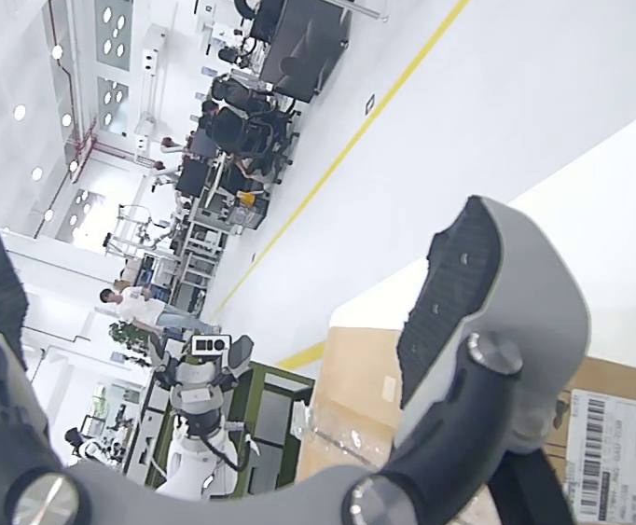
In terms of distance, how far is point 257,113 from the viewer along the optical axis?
486.0 centimetres

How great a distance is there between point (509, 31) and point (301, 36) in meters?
2.77

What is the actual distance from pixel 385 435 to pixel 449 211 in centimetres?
167.6

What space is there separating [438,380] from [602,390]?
0.27m

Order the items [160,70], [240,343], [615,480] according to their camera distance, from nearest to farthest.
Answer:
[615,480] → [240,343] → [160,70]

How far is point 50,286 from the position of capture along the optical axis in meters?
5.62

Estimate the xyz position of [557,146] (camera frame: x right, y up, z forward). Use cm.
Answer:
(76.8, 37.2, 152.4)

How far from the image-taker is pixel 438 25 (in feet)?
8.25

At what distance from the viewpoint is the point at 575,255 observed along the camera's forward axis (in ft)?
1.59

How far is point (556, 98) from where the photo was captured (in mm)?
1577

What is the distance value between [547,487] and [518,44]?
2.13 meters

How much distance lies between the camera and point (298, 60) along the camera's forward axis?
14.328ft

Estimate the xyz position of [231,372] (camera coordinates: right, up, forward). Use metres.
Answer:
(-0.117, -0.147, 0.596)

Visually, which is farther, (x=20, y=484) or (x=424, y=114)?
(x=424, y=114)

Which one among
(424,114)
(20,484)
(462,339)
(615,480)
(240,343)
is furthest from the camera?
(424,114)

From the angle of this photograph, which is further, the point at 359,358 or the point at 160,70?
the point at 160,70

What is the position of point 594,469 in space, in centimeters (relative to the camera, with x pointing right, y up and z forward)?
(15.4, -11.6, 28.2)

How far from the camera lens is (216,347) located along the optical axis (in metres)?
0.70

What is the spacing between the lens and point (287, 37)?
419.2cm

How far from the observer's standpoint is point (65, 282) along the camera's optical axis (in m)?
5.65

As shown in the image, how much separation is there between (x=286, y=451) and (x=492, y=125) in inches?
66.18

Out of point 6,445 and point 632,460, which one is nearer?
point 6,445

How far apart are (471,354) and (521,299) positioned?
16 mm
